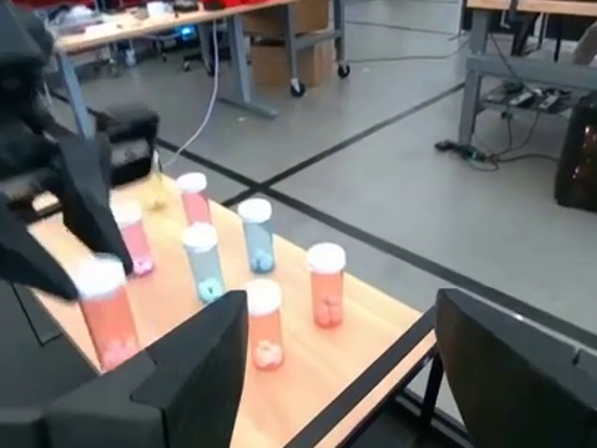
Give me the range from the camera to point [585, 0]. A rough figure will do. -> ~2.0m.
How much farther off is point [251, 105] than point [429, 192]? A rough figure will do. -> ~0.9m.
Where along the depth axis is point [404, 153], counting from the camera? A rough figure will do. -> ~2.9m.
the depth at point [305, 191]? A rough figure will do. -> ~2.6m.
Estimate how far point [585, 0] lies from point [429, 192] in the physical scene. A rough figure will do. -> ~1.1m.
is point [210, 380] more distant from the lens than point [528, 249] -> No.
What distance is there between point [305, 191] and point [210, 380]? A rough figure will do. -> ~2.5m.
